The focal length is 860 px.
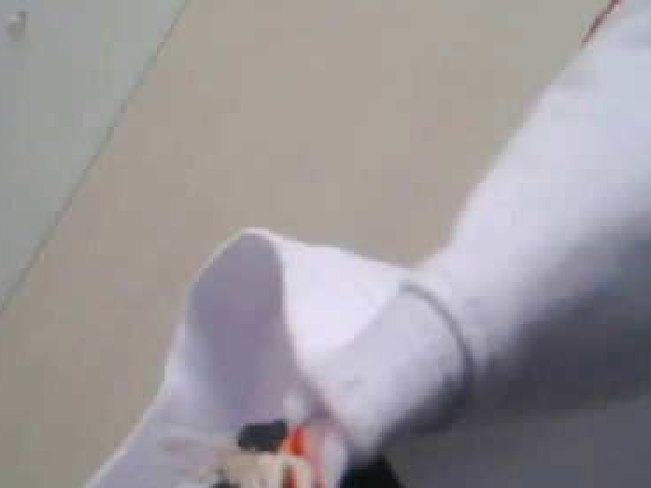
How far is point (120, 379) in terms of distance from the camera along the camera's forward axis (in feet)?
2.102

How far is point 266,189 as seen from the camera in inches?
24.83

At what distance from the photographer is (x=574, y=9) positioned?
0.554m

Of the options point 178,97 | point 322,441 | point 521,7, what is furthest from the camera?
point 178,97

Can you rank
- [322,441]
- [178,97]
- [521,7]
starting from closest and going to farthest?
[322,441] → [521,7] → [178,97]

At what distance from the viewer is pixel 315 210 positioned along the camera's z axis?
23.73 inches

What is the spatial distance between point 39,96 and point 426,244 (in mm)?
322

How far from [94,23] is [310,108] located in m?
0.185

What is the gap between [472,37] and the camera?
1.915 ft

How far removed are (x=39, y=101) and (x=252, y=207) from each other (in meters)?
0.187

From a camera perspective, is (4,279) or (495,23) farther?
(4,279)

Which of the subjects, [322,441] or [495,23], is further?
[495,23]

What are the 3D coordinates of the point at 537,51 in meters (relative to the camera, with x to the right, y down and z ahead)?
(0.134, -0.121, 0.557)

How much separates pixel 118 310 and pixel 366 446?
582 millimetres

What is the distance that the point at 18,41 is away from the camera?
2.045 ft

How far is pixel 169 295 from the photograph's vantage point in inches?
25.37

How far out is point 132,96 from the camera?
72.7 centimetres

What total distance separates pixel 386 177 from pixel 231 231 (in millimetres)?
126

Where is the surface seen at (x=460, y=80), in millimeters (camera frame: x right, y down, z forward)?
(89, -108, 578)

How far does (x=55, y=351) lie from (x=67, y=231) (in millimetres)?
102

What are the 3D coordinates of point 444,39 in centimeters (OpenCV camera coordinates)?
(8.0, -13.8, 59.4)

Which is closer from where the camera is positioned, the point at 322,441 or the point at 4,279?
the point at 322,441

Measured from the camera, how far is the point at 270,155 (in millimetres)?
638
